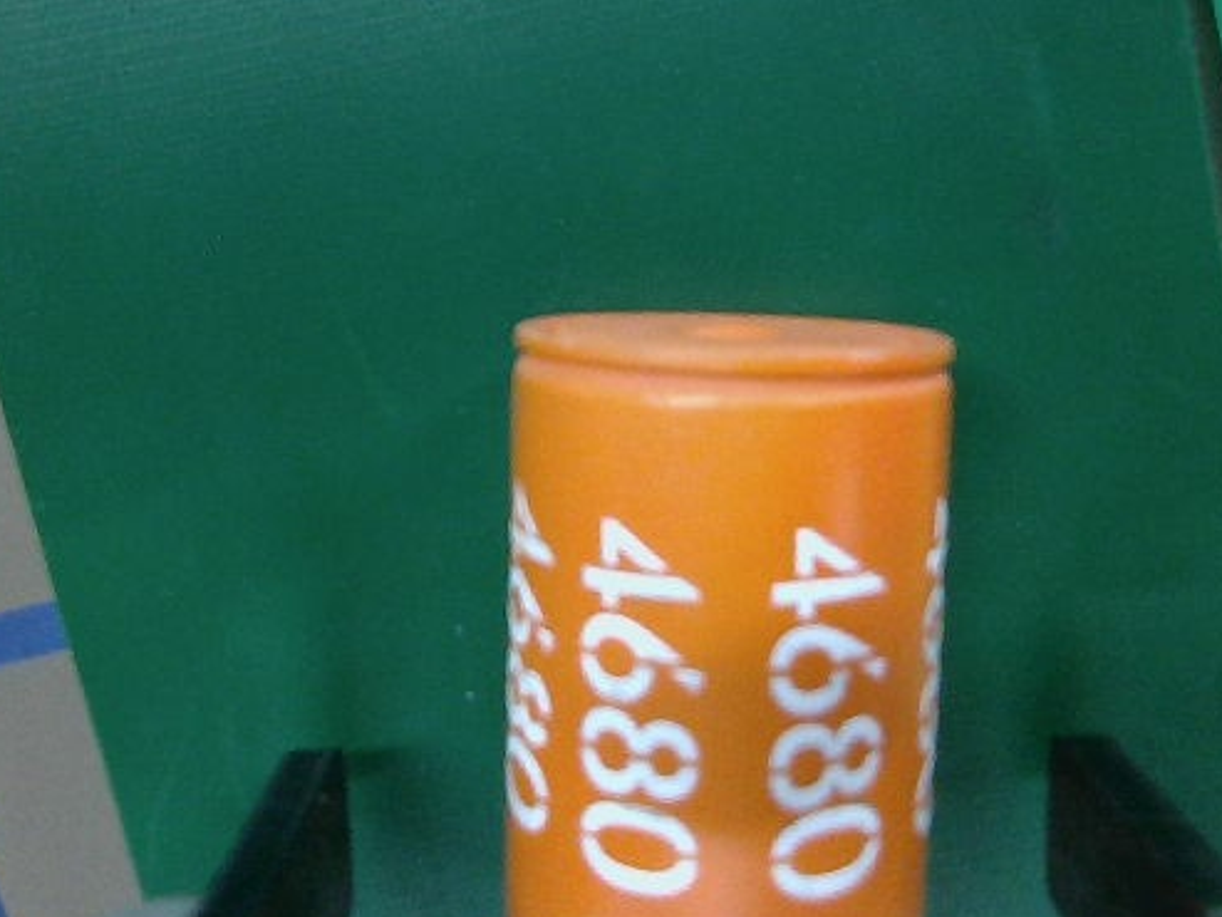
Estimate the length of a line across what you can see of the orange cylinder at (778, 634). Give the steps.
Real size ≈ 4.3 cm
Endpoints: (510, 628), (937, 639)
Size in pixels = sqrt((937 - 510)^2 + (639 - 628)^2) = 427 px
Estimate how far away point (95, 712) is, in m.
0.145
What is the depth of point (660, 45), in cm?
13.6
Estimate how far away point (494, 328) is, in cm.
14.0
